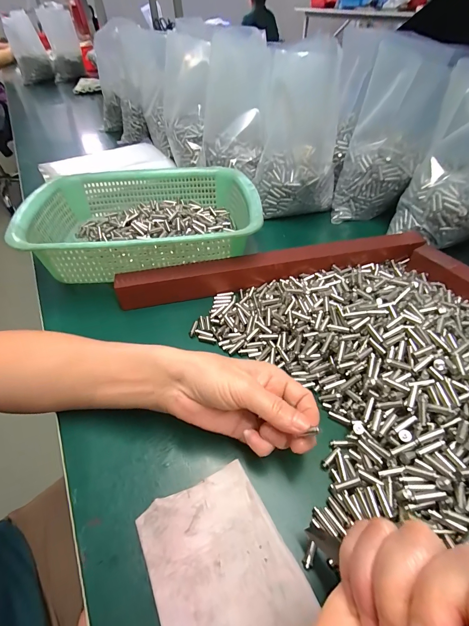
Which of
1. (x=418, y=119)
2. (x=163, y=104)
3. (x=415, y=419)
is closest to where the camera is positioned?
(x=415, y=419)

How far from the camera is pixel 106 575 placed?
19.7 centimetres

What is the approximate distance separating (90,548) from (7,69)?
2.441 m

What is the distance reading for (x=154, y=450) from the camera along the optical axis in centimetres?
25.3

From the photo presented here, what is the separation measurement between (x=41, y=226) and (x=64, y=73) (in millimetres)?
1409

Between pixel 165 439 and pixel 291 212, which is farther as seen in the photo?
pixel 291 212

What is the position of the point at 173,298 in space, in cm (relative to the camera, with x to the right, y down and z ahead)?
(-7.6, -1.8, 37.3)

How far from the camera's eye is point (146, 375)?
0.771ft

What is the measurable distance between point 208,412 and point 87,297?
0.253m

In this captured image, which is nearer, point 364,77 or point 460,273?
point 460,273

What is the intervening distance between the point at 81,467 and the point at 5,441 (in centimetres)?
31.1

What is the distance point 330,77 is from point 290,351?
1.238 ft

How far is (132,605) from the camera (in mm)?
188

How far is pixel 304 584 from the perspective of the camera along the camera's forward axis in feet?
0.611

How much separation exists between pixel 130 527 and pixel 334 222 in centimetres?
48.9

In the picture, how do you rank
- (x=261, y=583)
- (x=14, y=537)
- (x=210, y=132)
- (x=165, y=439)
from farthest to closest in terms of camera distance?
(x=210, y=132)
(x=14, y=537)
(x=165, y=439)
(x=261, y=583)

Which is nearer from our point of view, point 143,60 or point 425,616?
point 425,616

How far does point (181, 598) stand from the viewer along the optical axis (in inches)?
7.38

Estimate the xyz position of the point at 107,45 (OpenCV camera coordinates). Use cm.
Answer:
(-29.5, -62.0, 69.3)

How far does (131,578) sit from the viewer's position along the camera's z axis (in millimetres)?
196

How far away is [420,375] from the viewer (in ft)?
0.809

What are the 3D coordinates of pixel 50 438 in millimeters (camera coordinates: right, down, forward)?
(-292, 200, 474)

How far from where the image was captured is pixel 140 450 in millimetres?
253
